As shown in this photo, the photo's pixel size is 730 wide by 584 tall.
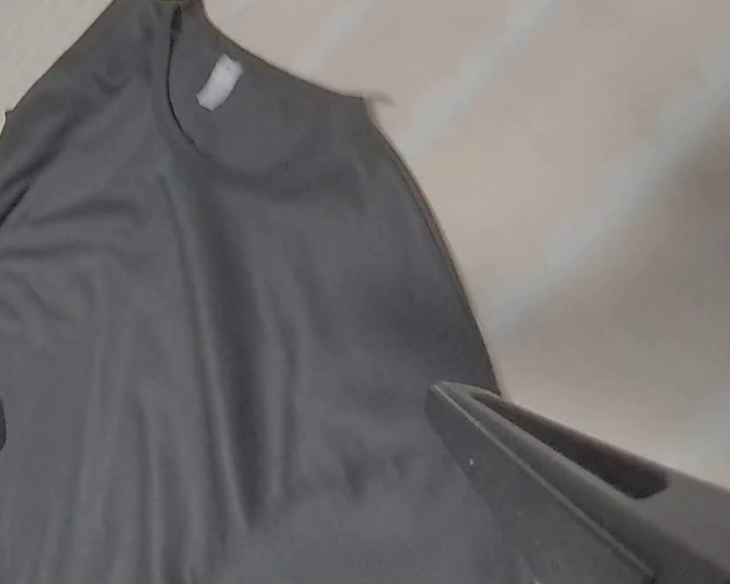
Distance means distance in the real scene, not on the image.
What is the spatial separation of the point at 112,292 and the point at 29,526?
182 mm

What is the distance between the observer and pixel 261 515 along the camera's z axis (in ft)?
0.63

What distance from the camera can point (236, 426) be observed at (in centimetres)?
20.3

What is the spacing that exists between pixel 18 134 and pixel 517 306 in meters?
0.39

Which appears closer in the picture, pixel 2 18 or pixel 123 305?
pixel 123 305

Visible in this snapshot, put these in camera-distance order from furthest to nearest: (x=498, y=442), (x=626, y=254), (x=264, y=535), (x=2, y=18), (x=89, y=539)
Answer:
(x=2, y=18)
(x=89, y=539)
(x=264, y=535)
(x=626, y=254)
(x=498, y=442)

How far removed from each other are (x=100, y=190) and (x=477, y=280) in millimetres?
242

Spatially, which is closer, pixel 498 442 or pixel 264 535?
pixel 498 442

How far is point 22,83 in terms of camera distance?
0.40 m

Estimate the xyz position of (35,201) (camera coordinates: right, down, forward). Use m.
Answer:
(-0.260, -0.062, 0.301)

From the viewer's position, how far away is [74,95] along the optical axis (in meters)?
0.29

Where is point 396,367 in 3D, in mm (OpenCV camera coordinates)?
(12, 28, 180)

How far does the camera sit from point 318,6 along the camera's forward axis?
220mm

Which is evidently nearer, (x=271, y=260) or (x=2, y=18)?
(x=271, y=260)

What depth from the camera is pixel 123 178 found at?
26.0 centimetres

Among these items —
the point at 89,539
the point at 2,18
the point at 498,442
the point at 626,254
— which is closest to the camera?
the point at 498,442

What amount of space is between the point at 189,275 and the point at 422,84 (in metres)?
0.14

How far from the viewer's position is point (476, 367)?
0.17 metres

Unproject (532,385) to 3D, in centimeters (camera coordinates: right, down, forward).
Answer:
(5.6, 3.2, 16.2)

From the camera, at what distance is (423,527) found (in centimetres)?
16.8

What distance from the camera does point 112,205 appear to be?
26.1 centimetres

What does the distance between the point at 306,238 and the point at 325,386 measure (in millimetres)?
62

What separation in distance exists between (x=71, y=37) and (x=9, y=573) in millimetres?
494
